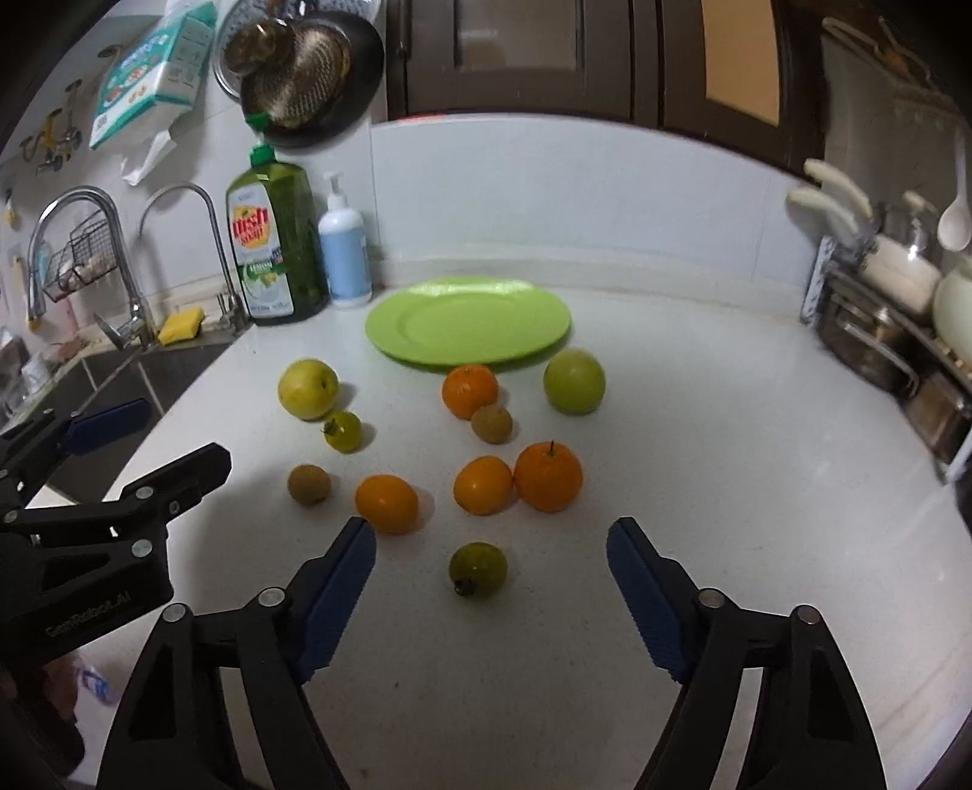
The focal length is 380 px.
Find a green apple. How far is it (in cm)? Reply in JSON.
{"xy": [574, 381], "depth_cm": 26.8}
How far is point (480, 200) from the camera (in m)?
0.448
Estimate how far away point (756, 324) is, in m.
0.452
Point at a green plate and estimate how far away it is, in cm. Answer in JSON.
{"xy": [468, 322], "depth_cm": 40.5}
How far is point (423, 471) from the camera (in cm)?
24.4
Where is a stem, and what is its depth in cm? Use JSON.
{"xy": [551, 448], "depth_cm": 20.4}
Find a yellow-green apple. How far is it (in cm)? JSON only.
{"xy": [308, 389], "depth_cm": 26.1}
